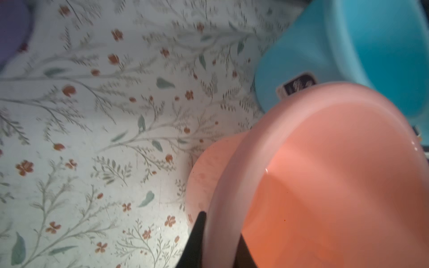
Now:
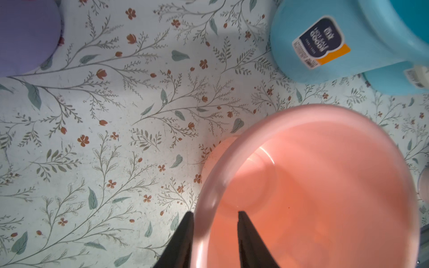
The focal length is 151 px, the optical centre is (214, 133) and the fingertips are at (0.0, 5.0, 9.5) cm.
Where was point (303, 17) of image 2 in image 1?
[288, 69]
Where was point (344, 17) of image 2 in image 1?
[323, 74]
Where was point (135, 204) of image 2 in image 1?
[83, 256]
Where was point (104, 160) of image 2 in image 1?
[49, 195]
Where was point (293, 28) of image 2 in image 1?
[277, 76]
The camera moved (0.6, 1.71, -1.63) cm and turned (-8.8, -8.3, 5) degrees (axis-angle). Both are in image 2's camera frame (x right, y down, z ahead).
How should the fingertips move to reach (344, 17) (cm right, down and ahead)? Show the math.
Match in image 1: (323, 74)
Lens distortion: small
Without the rotation = (323, 74) rotated by (8.8, 8.3, -5) degrees = (365, 22)
Disparity in x = 365 − 344 = 21 px
Pixels from centre = 365 − 214 = 151 px
Depth = (focal length × move right − pixels from centre × move ahead) / disparity = (151 × 0.6 − 151 × (-1.63)) / 21 = (90.6 − (-246.13)) / 21 = 336.73 / 21 = 16.0 cm
Right of the camera ≈ 13.9 cm
Down from the camera ≈ -11.6 cm
From the fingertips = (right, down, depth) − fingertips = (13.9, -11.6, 16.0) − (0.0, 5.0, 9.5) = (13.9, -16.6, 6.5) cm
Would the fingertips close on that exact spot? no
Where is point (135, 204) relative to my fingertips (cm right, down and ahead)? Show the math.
Match in image 1: (83, 256)
Lens distortion: small
Without the rotation = (83, 256) rotated by (8.8, 8.3, -5) degrees = (135, 220)
Disparity in y = 220 − 204 = 16 px
Pixels from centre = 220 − 133 = 87 px
Depth = (focal length × move down − pixels from centre × move ahead) / disparity = (151 × 1.71 − 87 × (-1.63)) / 16 = (258.21 − (-141.81)) / 16 = 400.02 / 16 = 25.0 cm
Right of the camera ≈ -13.1 cm
Down from the camera ≈ 11.0 cm
From the fingertips = (right, down, depth) − fingertips = (-13.1, 11.0, 25.0) − (0.0, 5.0, 9.5) = (-13.1, 6.0, 15.5) cm
Would the fingertips close on that exact spot? no
